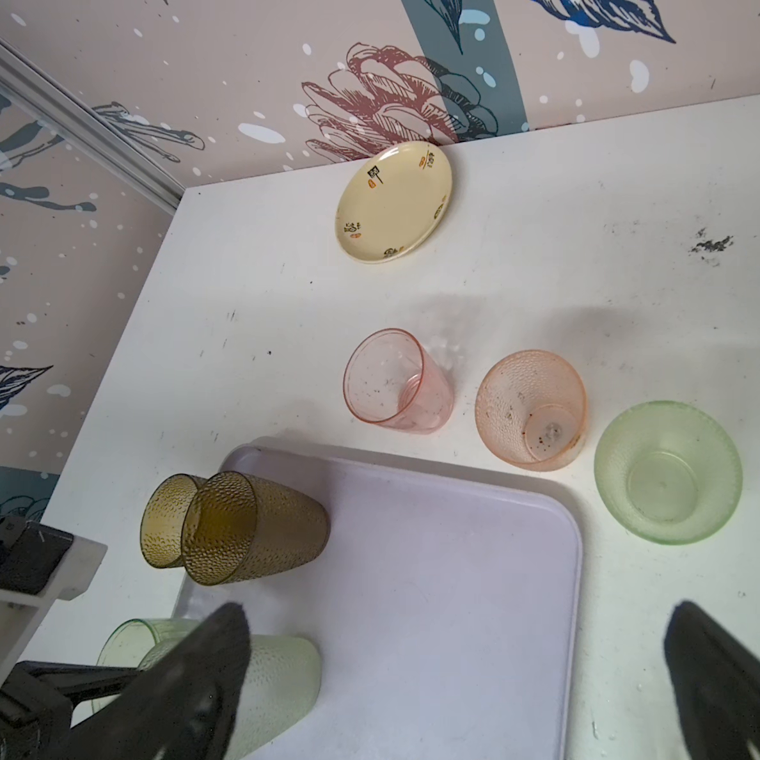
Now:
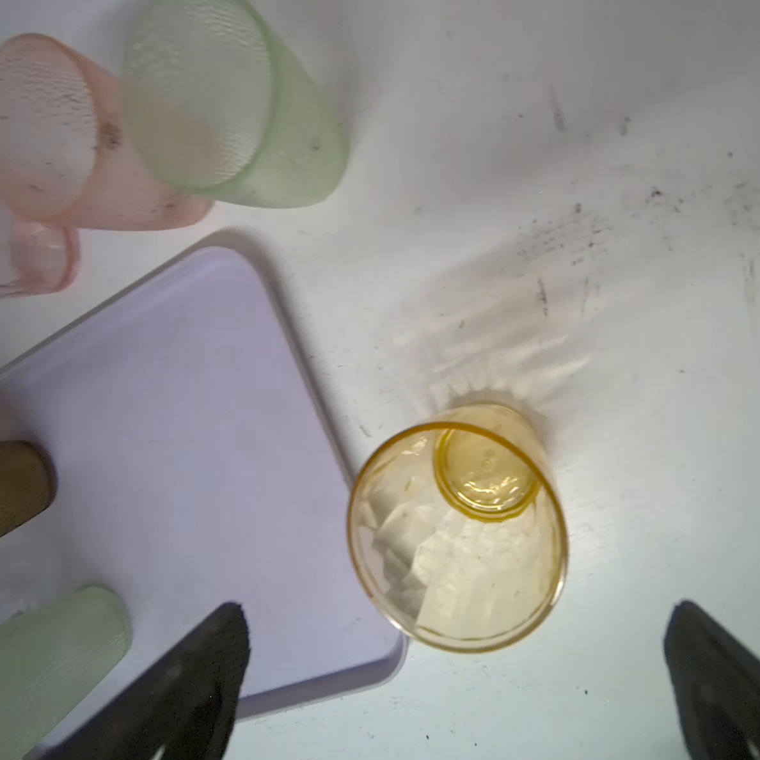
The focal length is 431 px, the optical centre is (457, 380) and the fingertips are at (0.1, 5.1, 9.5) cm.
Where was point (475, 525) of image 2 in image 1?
out of view
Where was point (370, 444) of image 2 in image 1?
[594, 748]
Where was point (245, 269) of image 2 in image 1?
[572, 531]
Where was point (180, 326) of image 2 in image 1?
[487, 525]
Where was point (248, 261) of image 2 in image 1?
[577, 527]
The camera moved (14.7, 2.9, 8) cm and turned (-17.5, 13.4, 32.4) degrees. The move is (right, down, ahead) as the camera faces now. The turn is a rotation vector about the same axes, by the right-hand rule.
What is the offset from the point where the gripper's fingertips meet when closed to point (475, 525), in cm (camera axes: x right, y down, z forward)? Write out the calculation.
In image 1: out of view, so can't triangulate
Estimated depth ≈ 24.4 cm
Right of the camera ≈ 1.0 cm
Down from the camera ≈ 7.7 cm
From the fingertips = (right, down, depth) − fingertips = (1.0, 7.7, 24.4) − (0.1, 5.1, 9.5) = (0.9, 2.6, 14.9) cm
If I closed now, would that point be between the fingertips? no
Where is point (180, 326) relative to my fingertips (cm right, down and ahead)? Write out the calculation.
In image 1: (487, 525)
Lens distortion: small
Without the rotation = (487, 525) rotated by (17.5, -13.4, -32.4) degrees = (425, 385)
Disparity in x = 425 − 180 = 245 px
Pixels from centre = 425 − 457 = -32 px
Depth = (focal length × move right − pixels from centre × move ahead) / disparity = (431 × 14.7 − (-32) × 8) / 245 = (6335.7 − (-256)) / 245 = 6591.7 / 245 = 26.9 cm
Right of the camera ≈ -17.3 cm
Down from the camera ≈ -3.1 cm
From the fingertips = (right, down, depth) − fingertips = (-17.3, -3.1, 26.9) − (0.1, 5.1, 9.5) = (-17.4, -8.2, 17.4) cm
If I closed now, would that point be between the fingertips? no
